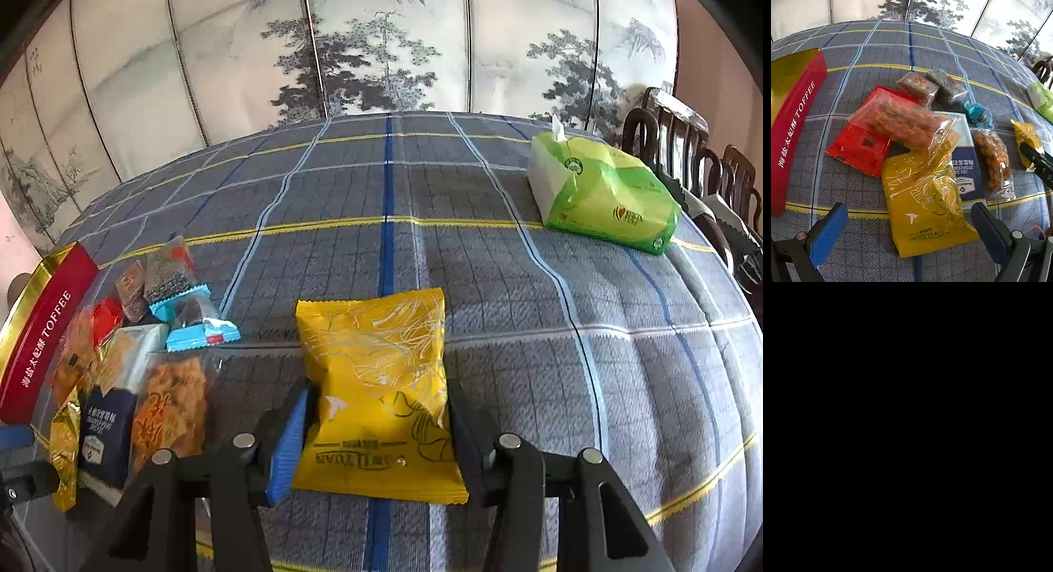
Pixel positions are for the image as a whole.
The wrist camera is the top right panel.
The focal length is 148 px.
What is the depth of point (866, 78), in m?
0.192
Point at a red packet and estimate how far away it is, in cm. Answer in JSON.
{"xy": [862, 144], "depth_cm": 14.1}
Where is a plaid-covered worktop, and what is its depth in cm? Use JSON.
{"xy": [862, 262], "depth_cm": 10.8}
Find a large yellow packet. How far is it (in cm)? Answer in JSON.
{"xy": [925, 209], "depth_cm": 11.2}
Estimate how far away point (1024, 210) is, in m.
0.157
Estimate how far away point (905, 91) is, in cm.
17.6
